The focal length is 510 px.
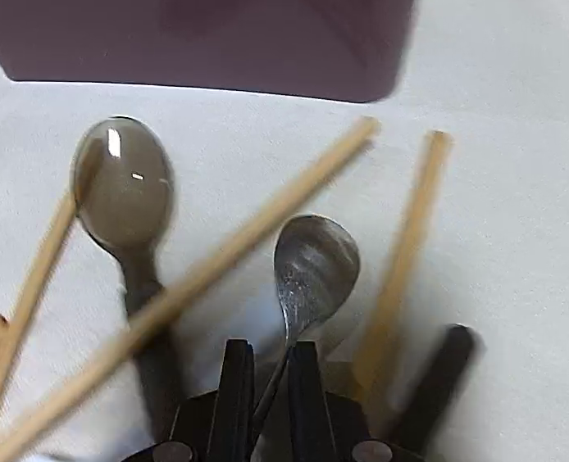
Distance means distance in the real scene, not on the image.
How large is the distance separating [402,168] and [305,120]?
4.0 centimetres

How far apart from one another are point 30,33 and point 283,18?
0.337 ft

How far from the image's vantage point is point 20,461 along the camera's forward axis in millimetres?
120

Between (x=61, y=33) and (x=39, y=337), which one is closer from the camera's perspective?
(x=39, y=337)

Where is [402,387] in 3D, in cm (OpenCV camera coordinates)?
(3.2, 4.3, 13.1)

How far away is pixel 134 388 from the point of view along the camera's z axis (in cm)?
13.2

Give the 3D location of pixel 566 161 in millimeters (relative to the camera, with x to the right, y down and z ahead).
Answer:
(107, -26, 168)

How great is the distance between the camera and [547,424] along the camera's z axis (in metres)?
0.123

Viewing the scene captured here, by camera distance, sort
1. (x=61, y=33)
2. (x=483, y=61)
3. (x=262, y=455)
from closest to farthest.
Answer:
(x=262, y=455) → (x=61, y=33) → (x=483, y=61)

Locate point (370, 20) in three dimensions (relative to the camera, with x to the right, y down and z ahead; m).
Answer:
(0.028, -0.067, 0.151)

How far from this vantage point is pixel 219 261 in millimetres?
149

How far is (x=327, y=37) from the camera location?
15.9 centimetres

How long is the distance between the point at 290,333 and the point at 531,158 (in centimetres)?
10.9

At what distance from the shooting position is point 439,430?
0.125m

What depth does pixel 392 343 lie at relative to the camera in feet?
0.452

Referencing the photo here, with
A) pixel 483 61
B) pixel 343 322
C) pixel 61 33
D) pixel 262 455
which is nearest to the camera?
pixel 262 455

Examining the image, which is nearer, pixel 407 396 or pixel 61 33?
pixel 407 396

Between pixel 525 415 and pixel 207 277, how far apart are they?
4.00 inches

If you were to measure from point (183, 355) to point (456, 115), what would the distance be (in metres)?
0.129

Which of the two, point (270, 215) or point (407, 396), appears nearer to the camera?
point (407, 396)

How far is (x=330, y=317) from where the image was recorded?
5.56 inches

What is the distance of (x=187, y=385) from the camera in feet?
0.432

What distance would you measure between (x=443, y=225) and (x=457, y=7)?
11.8 centimetres
